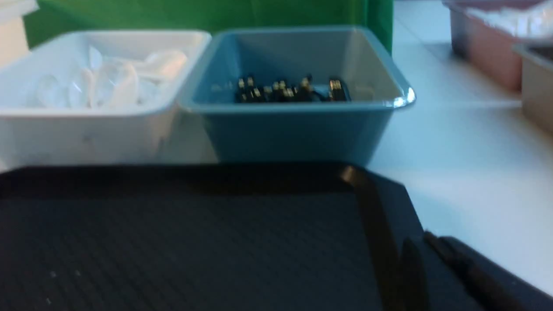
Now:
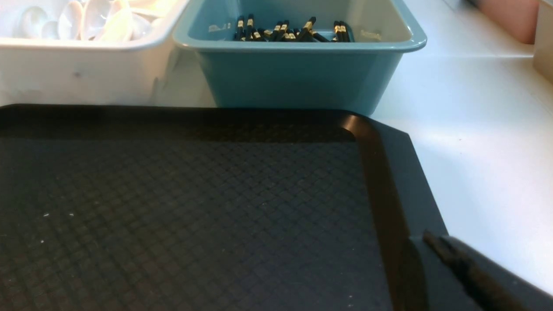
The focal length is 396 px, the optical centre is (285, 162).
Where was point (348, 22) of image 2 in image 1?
[343, 77]
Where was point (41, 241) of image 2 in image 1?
[48, 302]
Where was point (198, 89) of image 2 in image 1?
[202, 145]
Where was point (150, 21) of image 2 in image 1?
[156, 84]
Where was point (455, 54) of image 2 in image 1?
[446, 104]
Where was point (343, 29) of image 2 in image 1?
[338, 86]
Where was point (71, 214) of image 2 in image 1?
[78, 273]
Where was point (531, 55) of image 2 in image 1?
[520, 103]
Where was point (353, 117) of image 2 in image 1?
[350, 169]
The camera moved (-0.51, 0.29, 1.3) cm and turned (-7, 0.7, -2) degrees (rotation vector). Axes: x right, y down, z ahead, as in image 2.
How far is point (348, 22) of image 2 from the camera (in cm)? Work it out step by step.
Same point in image 1: (343, 77)
Lens distortion: small
With the camera's turn undone = (343, 77) rotated by (7, -0.7, 2) degrees = (344, 27)
Disparity in y = 27 - 22 = 5 px, too small to triangulate
Estimated depth ≈ 59.8 cm
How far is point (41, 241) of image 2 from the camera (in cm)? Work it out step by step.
Same point in image 1: (48, 302)
Lens distortion: small
With the camera's turn undone = (48, 302) rotated by (7, -0.7, 2) degrees = (46, 242)
Disparity in x = 46 - 41 = 5 px, too small to triangulate
Estimated depth ≈ 28.4 cm
